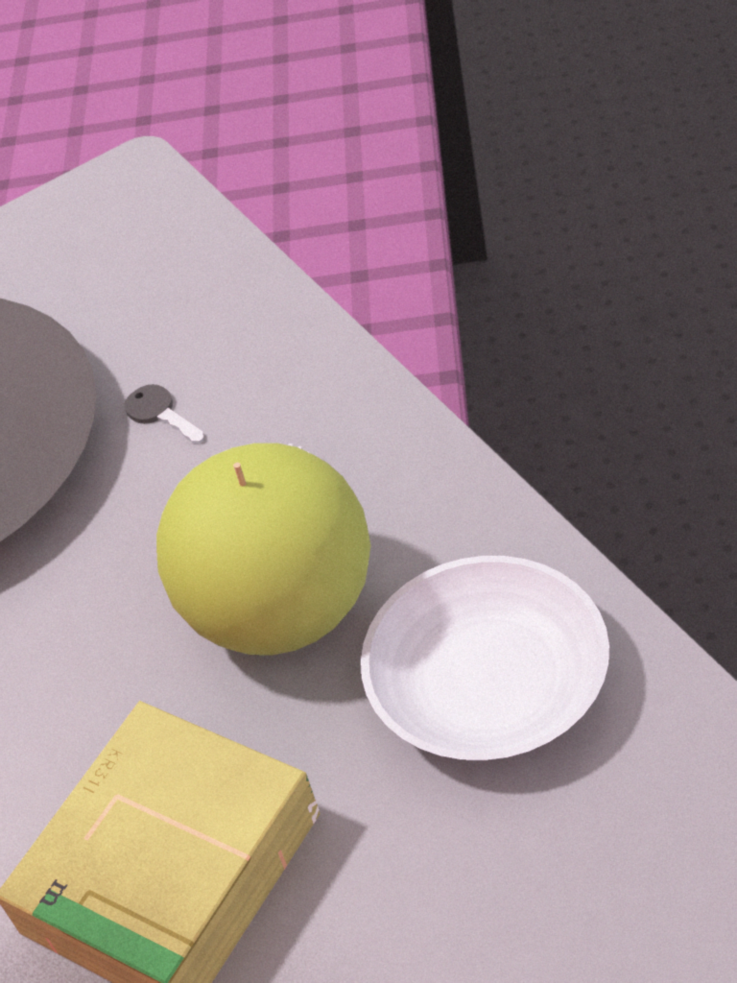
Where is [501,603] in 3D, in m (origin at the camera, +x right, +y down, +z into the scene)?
(0.050, 0.042, 0.642)

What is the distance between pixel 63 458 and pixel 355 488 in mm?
124

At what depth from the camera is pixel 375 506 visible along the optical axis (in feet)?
2.27

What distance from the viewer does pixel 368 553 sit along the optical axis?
2.072 feet

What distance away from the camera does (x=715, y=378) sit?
6.518 feet

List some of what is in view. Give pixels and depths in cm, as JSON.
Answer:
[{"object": "bowl", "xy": [485, 658], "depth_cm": 62.9}]

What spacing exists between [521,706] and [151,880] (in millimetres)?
147

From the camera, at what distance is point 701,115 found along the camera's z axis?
230.9cm

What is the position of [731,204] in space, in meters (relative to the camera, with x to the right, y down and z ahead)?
(0.466, -0.368, 2.181)

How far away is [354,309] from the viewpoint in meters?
0.77

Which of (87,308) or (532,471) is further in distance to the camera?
(532,471)

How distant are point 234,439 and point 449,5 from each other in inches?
50.90

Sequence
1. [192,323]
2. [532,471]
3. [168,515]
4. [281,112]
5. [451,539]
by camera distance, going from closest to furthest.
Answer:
[168,515]
[451,539]
[192,323]
[281,112]
[532,471]

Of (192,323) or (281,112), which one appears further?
(281,112)

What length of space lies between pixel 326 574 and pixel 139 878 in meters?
0.12

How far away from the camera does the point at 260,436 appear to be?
2.390ft

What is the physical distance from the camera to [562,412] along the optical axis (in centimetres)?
199.0

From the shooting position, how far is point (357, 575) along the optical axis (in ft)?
2.04
